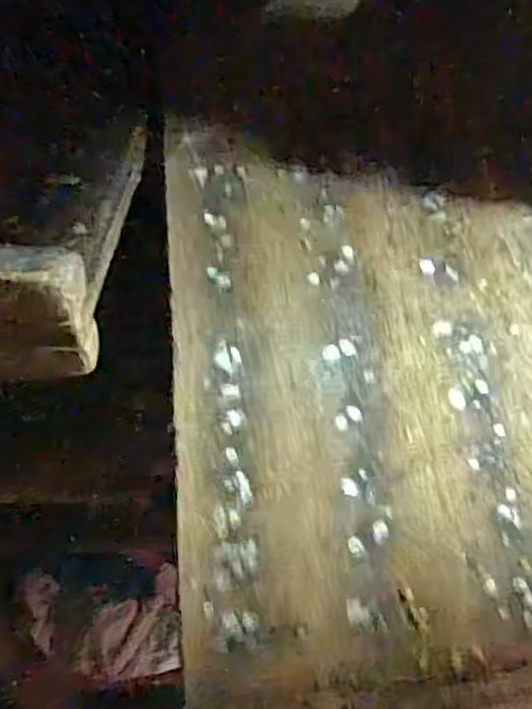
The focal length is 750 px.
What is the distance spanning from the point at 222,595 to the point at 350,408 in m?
0.133

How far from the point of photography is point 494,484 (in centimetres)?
42.7

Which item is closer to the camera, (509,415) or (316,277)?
(509,415)

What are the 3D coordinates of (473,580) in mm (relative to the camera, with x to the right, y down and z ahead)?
(116, 126, 402)

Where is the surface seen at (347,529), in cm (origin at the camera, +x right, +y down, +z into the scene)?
(4.6, 10.0, 41.9)

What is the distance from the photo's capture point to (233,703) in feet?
1.225

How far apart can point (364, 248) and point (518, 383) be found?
0.457 feet

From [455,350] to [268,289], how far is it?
12.8 cm

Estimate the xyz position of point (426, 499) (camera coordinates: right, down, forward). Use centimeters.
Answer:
(9.4, 8.5, 42.6)

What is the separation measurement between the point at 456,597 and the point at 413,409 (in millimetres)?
116

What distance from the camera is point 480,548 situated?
0.410 metres

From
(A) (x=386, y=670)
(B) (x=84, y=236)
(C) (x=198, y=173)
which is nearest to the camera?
(A) (x=386, y=670)

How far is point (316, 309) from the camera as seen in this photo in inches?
19.36

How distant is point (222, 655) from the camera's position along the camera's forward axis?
1.269 ft

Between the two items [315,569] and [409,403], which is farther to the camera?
[409,403]

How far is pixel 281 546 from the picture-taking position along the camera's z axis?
0.416m

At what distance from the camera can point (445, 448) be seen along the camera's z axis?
0.440m

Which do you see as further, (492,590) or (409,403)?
(409,403)

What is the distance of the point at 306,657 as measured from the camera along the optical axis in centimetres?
38.2

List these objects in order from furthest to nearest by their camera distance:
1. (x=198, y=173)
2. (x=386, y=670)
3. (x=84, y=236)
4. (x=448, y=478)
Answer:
(x=198, y=173)
(x=84, y=236)
(x=448, y=478)
(x=386, y=670)

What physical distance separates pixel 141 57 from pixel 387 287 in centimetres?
24.7

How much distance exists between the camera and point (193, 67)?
0.578 meters

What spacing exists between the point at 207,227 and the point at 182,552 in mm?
224
